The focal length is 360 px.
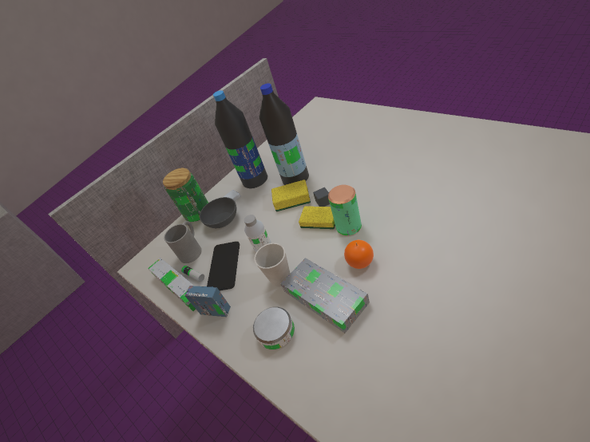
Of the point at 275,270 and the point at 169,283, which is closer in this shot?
the point at 275,270

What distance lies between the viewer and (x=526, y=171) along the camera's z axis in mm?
926

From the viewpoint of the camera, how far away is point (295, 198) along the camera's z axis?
103.2 cm

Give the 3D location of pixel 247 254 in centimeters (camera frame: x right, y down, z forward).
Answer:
(-12.9, 8.9, 97.4)

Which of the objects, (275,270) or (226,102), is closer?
(275,270)

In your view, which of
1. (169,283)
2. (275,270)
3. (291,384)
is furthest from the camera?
(169,283)

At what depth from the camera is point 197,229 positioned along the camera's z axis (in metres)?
1.098

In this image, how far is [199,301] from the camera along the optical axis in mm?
820

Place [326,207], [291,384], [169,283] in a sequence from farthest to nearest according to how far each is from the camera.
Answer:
1. [326,207]
2. [169,283]
3. [291,384]

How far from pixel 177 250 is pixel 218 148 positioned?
0.641 m

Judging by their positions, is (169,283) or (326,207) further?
(326,207)

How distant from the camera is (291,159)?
1.051m

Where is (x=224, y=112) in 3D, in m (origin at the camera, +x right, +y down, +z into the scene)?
(-0.194, -0.301, 0.998)

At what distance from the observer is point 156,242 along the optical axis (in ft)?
3.626

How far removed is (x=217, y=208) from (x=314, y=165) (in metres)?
0.336

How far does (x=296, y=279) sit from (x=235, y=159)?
0.452 meters

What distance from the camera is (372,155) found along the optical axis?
113.1cm

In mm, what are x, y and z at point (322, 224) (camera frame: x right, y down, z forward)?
(71, 9, 954)

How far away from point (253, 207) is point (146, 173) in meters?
0.458

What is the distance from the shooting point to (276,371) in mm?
730

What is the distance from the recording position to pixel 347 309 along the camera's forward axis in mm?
745

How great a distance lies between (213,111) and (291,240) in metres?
0.725

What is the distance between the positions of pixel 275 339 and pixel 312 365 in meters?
0.089
